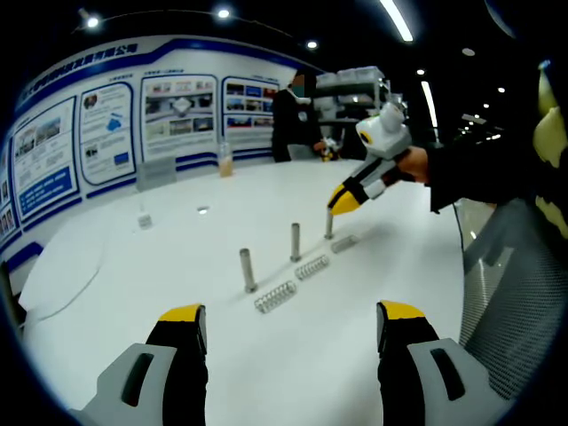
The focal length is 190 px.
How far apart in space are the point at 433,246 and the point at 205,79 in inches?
100.66

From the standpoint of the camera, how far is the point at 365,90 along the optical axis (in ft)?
6.60

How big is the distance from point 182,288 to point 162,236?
0.19 m

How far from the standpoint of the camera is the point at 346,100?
2.59 meters

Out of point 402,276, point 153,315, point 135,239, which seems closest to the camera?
point 153,315

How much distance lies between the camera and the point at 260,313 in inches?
7.37

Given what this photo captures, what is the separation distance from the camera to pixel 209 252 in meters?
0.30

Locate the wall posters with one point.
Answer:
(107, 133)

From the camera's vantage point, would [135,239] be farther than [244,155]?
No

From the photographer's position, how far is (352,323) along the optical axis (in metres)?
0.17

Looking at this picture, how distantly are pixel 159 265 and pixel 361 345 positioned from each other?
0.31 metres

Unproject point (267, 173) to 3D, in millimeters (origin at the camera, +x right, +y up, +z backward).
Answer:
(-104, 231, -956)

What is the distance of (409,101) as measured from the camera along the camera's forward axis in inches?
116.80

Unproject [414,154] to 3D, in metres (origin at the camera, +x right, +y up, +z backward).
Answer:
(0.197, 0.098, -0.233)

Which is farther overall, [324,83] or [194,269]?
[324,83]

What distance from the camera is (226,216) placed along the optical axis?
17.39 inches

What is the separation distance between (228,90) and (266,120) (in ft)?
2.45

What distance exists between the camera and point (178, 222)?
41.0 cm
